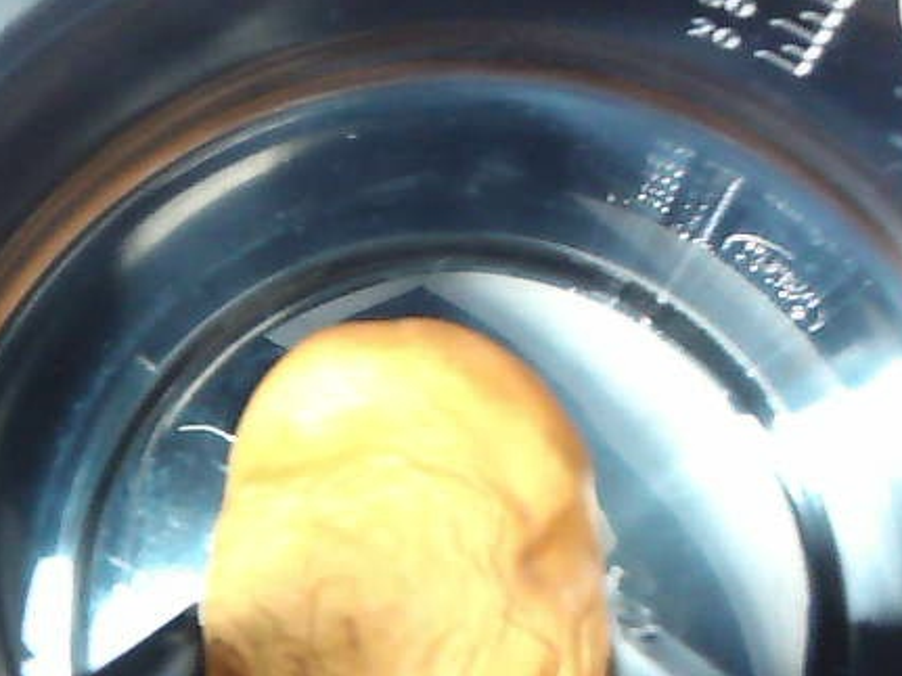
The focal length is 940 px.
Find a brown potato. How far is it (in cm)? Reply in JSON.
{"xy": [404, 620], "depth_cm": 10.6}
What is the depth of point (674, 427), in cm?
18.5
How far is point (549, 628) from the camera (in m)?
0.109
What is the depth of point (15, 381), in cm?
16.6
